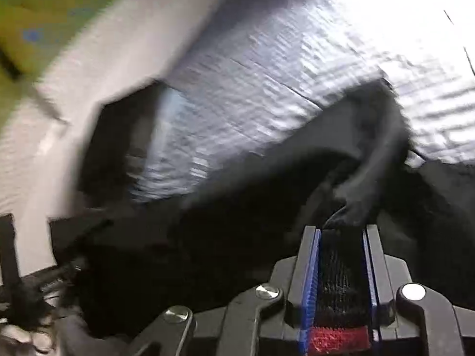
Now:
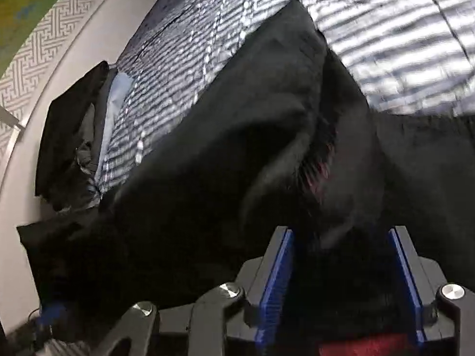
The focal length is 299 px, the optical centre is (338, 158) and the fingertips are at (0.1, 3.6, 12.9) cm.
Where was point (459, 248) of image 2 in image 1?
out of view
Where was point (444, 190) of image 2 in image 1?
[474, 218]
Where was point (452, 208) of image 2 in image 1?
out of view
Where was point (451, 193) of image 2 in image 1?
out of view
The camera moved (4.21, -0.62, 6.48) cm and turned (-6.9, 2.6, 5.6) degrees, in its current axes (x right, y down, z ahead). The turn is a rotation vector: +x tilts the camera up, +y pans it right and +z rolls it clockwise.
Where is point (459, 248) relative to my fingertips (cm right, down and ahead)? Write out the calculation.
Match in image 1: out of view, so can't triangulate
Estimated depth ~ 13.6 cm
Right of the camera ~ 6.0 cm
Down from the camera ~ 4.5 cm
From the fingertips = (right, down, depth) - fingertips = (6.0, 4.5, 13.6) - (0.1, 3.6, 12.9) = (5.9, 0.9, 0.7) cm
Between the fingers? no
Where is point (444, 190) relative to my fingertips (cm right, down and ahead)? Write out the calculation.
Match in image 1: (474, 218)
Lens distortion: too large to triangulate
Estimated depth ~ 15.2 cm
Right of the camera ~ 5.6 cm
Down from the camera ~ 1.7 cm
From the fingertips = (right, down, depth) - fingertips = (5.6, 1.7, 15.2) - (0.1, 3.6, 12.9) = (5.5, -1.9, 2.3) cm
Between the fingers? no
